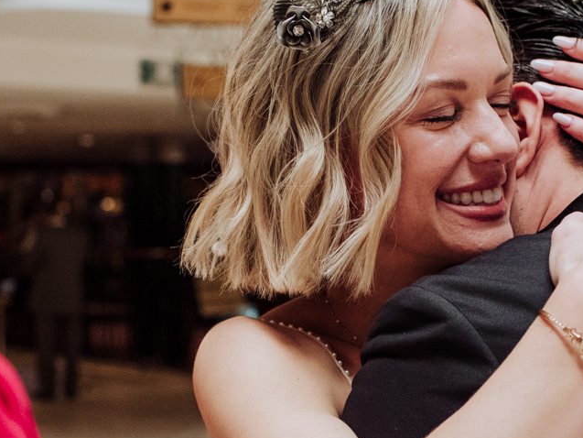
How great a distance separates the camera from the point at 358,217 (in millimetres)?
1289

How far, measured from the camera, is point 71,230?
12124mm

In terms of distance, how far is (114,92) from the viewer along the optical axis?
11.5 metres

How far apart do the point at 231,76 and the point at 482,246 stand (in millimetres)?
389

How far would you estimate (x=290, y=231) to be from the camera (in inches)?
51.4

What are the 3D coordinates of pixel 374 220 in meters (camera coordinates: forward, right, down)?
(1.23, 0.09, 0.00)

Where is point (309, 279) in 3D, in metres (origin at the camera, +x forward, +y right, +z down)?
(1.30, 0.02, 0.07)

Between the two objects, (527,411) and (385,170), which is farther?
(385,170)

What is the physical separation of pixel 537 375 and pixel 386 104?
44cm

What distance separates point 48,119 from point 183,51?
6812mm

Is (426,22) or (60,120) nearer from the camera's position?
(426,22)

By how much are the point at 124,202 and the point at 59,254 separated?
37.4ft

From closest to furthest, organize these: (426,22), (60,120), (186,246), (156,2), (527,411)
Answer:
1. (527,411)
2. (426,22)
3. (186,246)
4. (156,2)
5. (60,120)

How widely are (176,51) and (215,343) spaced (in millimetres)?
8160

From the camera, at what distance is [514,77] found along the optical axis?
133 cm

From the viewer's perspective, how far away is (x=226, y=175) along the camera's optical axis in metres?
1.41

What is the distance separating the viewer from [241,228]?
1.36 m

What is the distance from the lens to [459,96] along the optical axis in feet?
4.14

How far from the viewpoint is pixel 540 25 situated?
1.35m

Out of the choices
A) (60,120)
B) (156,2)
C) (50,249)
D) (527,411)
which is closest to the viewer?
(527,411)

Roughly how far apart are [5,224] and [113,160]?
319 centimetres

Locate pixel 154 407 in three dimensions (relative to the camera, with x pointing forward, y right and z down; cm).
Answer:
(1154, -135, 187)

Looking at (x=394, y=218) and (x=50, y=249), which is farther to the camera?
(x=50, y=249)
